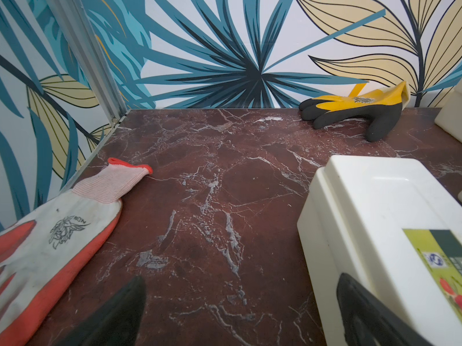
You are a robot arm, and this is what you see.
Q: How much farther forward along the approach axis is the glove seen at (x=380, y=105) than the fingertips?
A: 28.3 centimeters along the approach axis.
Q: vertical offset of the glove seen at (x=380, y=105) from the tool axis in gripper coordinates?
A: It's 3.5 centimeters up.
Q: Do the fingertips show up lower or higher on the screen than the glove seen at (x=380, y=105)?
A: In the photo, the fingertips appear lower than the glove seen at (x=380, y=105).
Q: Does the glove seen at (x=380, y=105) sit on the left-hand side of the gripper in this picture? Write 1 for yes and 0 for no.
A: 0
